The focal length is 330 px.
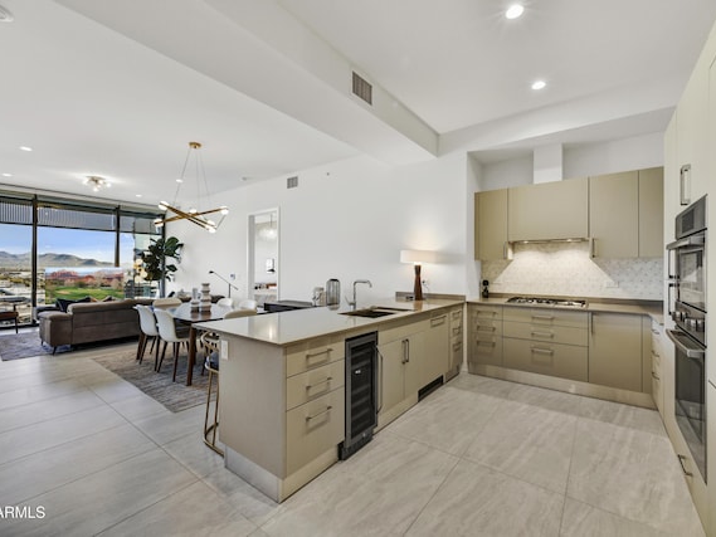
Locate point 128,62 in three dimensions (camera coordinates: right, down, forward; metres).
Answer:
(-1.92, -1.72, 2.74)

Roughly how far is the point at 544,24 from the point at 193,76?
9.39 ft

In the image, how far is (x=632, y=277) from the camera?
11.8 feet

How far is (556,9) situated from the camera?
85.6 inches

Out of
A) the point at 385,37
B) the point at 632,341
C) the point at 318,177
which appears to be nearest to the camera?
the point at 385,37

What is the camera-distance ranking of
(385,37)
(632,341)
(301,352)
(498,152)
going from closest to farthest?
(301,352)
(385,37)
(632,341)
(498,152)

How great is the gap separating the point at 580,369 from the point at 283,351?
3130mm

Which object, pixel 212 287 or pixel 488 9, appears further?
pixel 212 287

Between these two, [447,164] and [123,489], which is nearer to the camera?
[123,489]

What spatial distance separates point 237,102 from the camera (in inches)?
135

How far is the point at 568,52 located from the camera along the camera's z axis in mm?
2616

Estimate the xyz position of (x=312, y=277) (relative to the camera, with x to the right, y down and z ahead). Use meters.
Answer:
(-0.79, 0.15, 5.70)

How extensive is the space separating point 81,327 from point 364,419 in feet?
17.6

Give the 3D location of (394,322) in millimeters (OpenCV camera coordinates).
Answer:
(310, 464, 2813)

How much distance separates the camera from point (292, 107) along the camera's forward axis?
2864 mm

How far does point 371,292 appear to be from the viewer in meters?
4.97

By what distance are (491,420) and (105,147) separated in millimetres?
6010

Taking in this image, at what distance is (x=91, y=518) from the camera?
5.65ft

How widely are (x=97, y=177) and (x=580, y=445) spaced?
27.1ft

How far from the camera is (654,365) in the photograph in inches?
115

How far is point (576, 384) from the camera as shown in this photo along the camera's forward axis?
3400 mm

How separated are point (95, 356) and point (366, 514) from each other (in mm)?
5155

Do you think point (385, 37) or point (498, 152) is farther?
point (498, 152)
